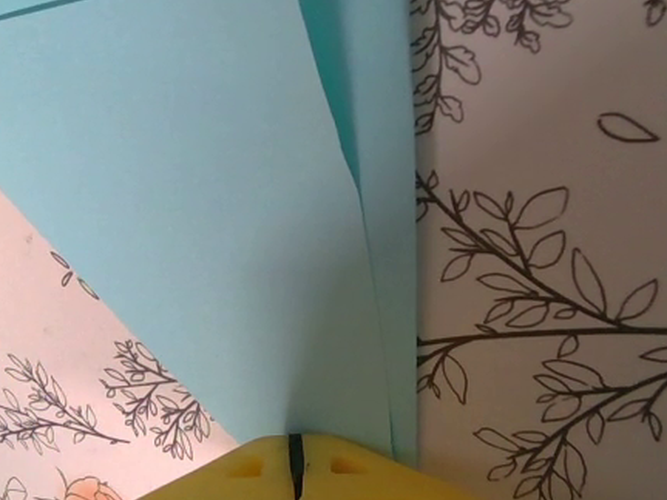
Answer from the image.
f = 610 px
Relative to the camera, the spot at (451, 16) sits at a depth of 0.06 m.
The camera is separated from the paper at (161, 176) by 0.08 m.
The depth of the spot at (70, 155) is 0.09 m.
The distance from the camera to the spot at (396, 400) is 0.08 m.
